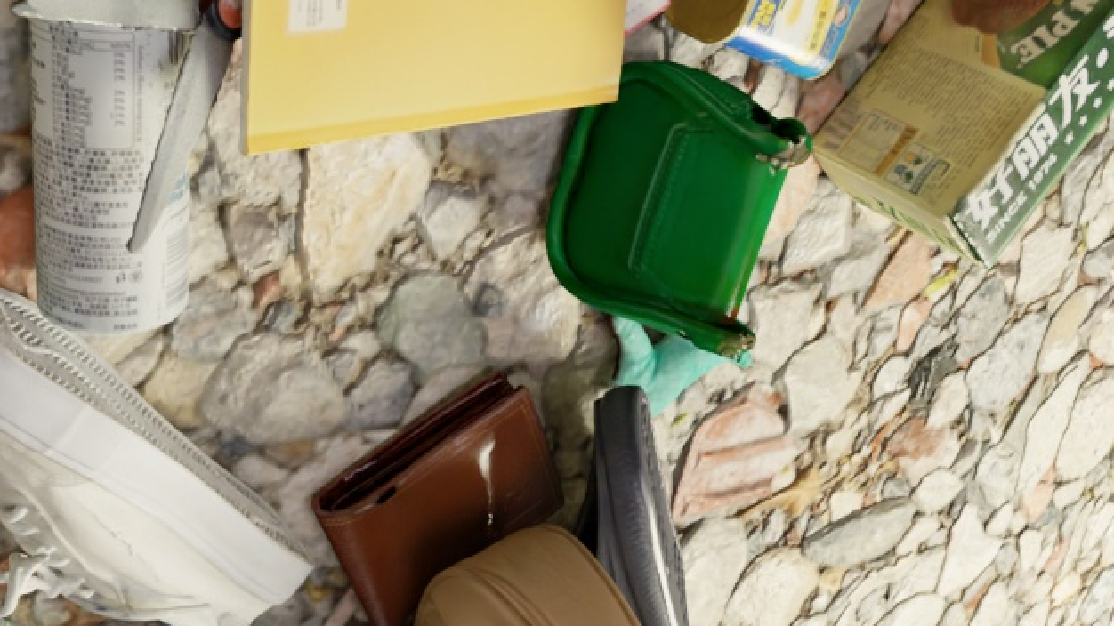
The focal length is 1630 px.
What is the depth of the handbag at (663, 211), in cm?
79.9
